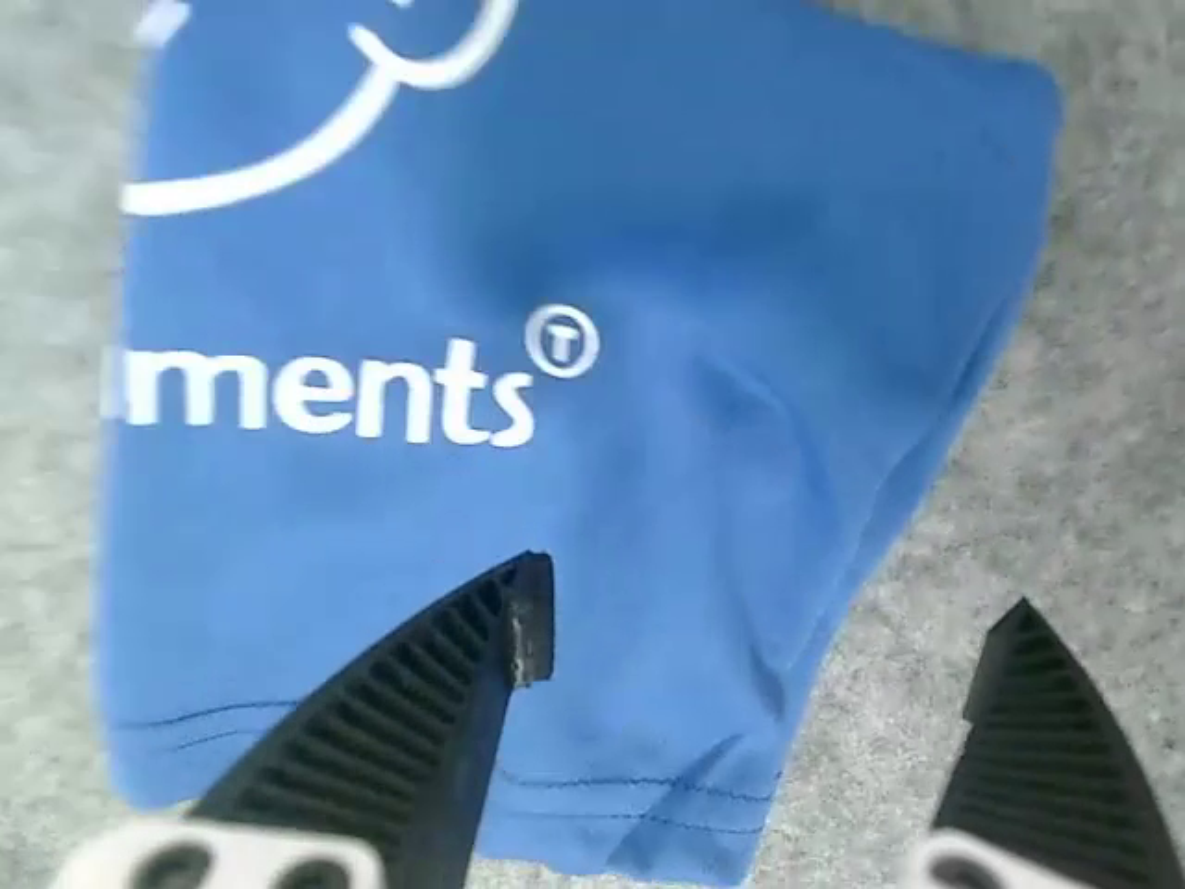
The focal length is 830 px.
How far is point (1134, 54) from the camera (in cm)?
13.4
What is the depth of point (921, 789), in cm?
19.1
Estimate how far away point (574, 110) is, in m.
0.135
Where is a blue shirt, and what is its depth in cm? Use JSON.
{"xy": [611, 278], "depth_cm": 14.1}
